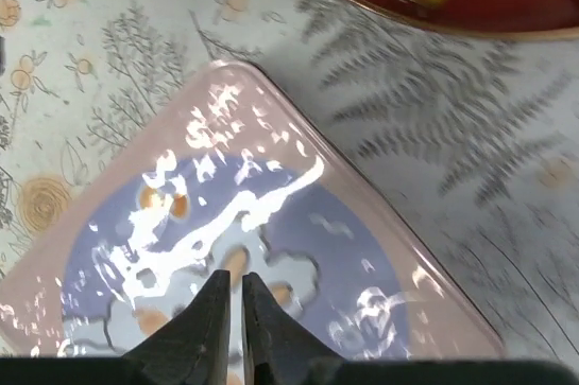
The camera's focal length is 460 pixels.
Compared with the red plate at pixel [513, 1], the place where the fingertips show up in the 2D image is lower.
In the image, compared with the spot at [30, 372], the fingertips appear higher.
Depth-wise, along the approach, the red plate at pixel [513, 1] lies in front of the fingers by 4.9 inches.
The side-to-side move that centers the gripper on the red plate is 4.9 inches to the right.
